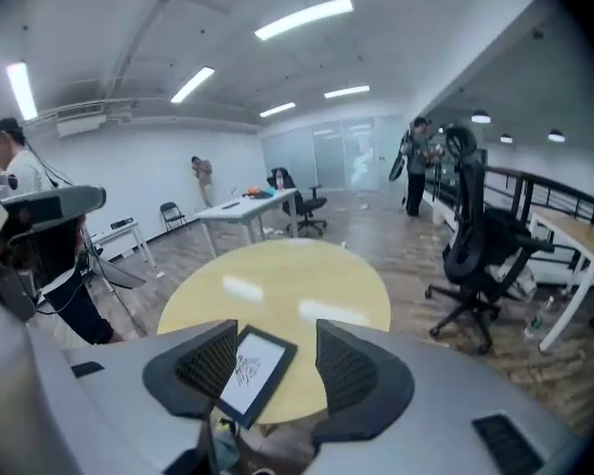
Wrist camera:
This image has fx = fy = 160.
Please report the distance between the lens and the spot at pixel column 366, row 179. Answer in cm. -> 532.9 centimeters
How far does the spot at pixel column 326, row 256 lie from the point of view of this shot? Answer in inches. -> 21.6 inches
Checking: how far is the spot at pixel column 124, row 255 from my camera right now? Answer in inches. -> 94.2 inches
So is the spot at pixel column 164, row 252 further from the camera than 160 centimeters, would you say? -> Yes
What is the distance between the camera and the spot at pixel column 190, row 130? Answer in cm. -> 362.2 centimeters
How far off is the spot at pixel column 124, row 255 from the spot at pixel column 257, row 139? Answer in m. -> 6.279 meters
